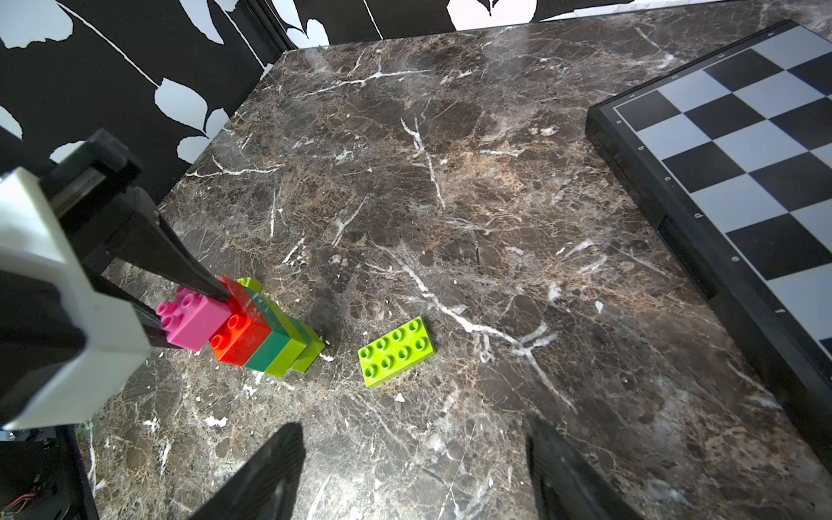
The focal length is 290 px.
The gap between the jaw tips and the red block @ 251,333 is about 15.5 cm.
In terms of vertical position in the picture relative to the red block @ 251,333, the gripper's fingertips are further down.
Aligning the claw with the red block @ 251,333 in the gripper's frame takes 11.3 cm to the left and 4.0 cm down.
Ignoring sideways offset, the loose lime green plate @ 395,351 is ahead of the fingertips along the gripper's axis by 12.7 cm.
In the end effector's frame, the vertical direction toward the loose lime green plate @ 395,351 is down.
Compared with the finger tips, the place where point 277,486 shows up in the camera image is lower.
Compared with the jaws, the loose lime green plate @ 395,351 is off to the left.
